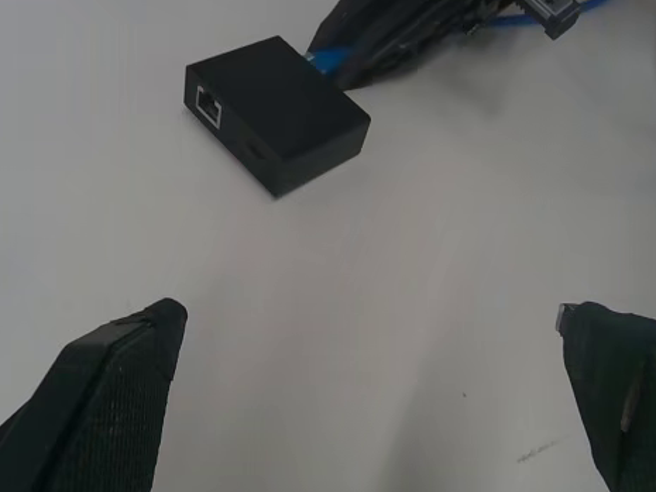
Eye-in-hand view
sensor-to-point x=600, y=109 distance: 276mm
point x=502, y=3 distance from lens: 238mm
point x=236, y=230 z distance from camera: 186mm
depth to point x=315, y=148: 190mm
z offset point x=385, y=35 from point x=653, y=408: 156mm
point x=93, y=337 camera distance: 78mm
